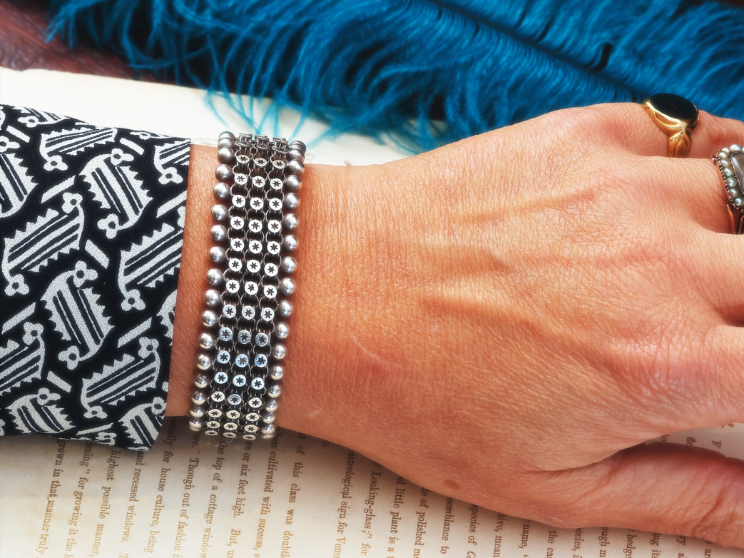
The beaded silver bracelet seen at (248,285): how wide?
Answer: 1.6 centimetres
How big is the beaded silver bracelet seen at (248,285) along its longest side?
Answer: 5.7 centimetres.
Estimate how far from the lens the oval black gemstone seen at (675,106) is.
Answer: I'd say 27.6 centimetres.
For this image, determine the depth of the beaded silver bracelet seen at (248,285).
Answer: Depth: 24.5 centimetres.
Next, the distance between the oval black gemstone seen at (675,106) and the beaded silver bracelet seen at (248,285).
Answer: Just about 9.8 centimetres.
